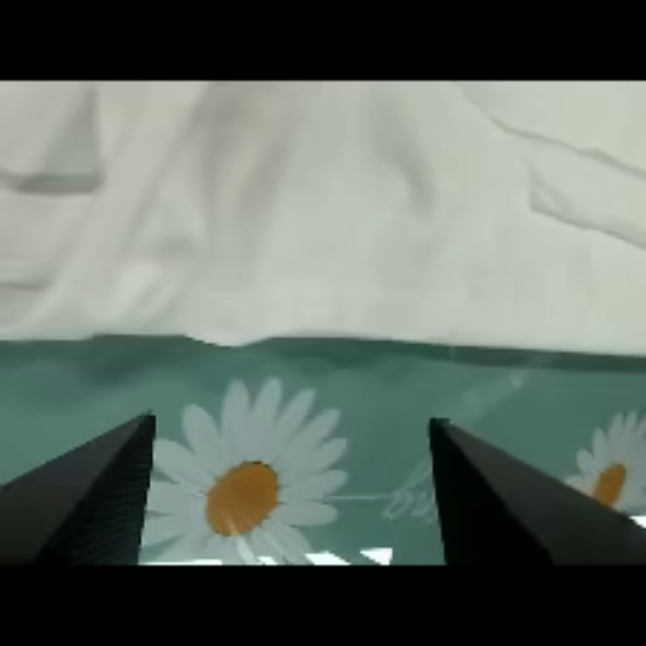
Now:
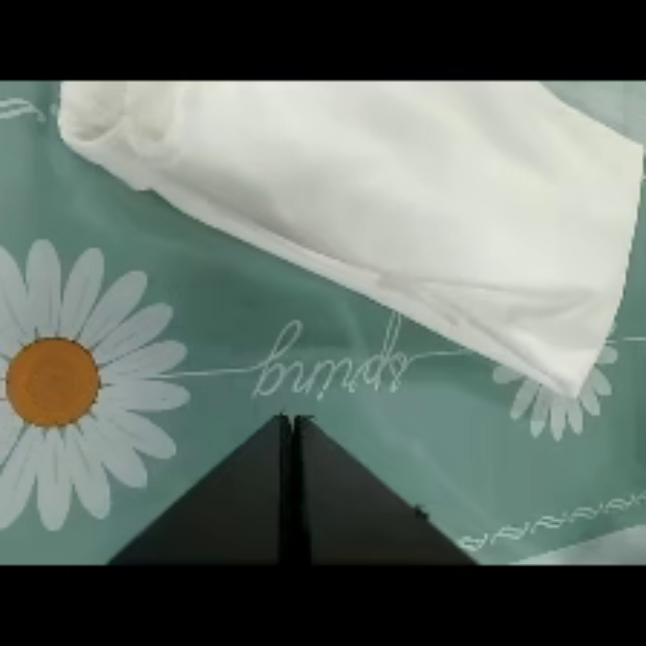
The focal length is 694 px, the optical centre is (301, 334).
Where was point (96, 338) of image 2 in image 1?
[284, 462]
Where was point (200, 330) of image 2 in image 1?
[360, 459]
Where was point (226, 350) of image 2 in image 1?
[374, 478]
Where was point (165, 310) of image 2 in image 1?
[340, 441]
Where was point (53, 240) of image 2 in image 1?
[276, 376]
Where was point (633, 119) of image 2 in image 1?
out of view
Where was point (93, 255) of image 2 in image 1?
[302, 390]
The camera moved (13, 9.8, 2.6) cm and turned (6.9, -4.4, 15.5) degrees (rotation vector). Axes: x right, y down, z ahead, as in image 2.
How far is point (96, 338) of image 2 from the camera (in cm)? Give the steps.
Match in image 1: (284, 462)
Lens distortion: small
Corrected for the turn = (284, 462) rotated by (-6.9, 4.4, -15.5) degrees = (385, 543)
Disparity in x = 385 - 96 = 289 px
Pixels from centre = 385 - 301 = 84 px
Depth = (focal length * move right - pixels from centre * move ahead) / disparity = (694 * 13 - 84 * 2.6) / 289 = (9022 - 218.4) / 289 = 8803.6 / 289 = 30.5 cm
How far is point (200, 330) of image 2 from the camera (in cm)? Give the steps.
Match in image 1: (360, 459)
Lens distortion: small
Corrected for the turn = (360, 459) rotated by (-6.9, 4.4, -15.5) degrees = (460, 520)
Disparity in x = 460 - 200 = 260 px
Pixels from centre = 460 - 301 = 159 px
Depth = (focal length * move right - pixels from centre * move ahead) / disparity = (694 * 13 - 159 * 2.6) / 260 = (9022 - 413.4) / 260 = 8608.6 / 260 = 33.1 cm
